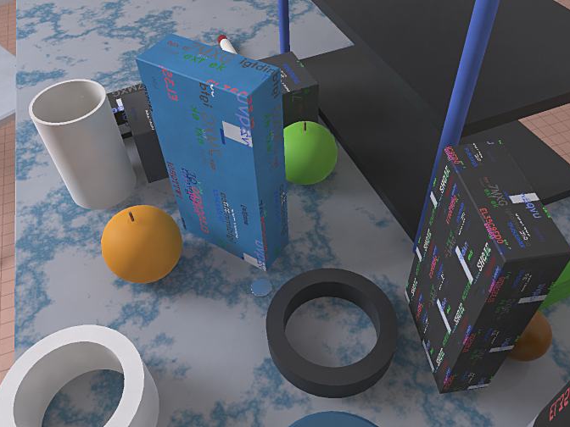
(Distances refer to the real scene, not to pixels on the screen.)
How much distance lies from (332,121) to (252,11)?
1.034 ft

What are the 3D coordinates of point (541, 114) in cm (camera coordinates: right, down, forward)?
(96.5, -37.2, 193.9)

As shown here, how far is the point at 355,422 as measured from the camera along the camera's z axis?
0.250 metres

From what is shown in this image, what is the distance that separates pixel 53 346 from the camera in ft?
1.208

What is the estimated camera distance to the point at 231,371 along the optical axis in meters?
0.402

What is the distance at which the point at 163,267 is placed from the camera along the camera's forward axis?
432 mm

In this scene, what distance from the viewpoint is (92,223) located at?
51.2 centimetres

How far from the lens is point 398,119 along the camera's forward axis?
0.585 m

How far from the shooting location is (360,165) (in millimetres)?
544

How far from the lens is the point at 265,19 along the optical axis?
2.540 ft

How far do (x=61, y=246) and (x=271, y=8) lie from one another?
0.508 meters

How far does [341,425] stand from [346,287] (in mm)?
186

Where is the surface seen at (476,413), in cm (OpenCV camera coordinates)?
(14.0, 14.6, 37.6)

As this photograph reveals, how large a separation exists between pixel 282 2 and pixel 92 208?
0.326 m

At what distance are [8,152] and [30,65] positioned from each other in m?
1.389

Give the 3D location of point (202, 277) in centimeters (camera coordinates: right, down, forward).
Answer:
(-7.6, 5.9, 46.3)

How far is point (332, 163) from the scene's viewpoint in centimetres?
50.8
